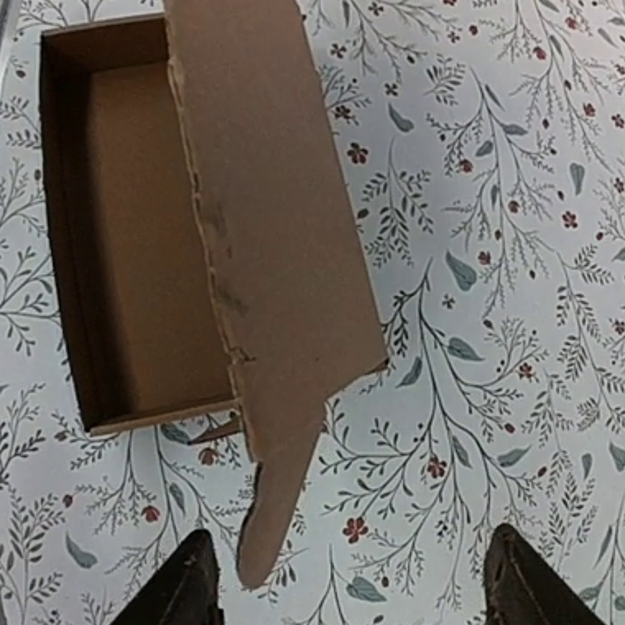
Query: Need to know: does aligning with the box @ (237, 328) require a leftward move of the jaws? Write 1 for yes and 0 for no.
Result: 1
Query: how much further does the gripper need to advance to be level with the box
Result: about 0.028 m
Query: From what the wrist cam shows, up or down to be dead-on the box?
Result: up
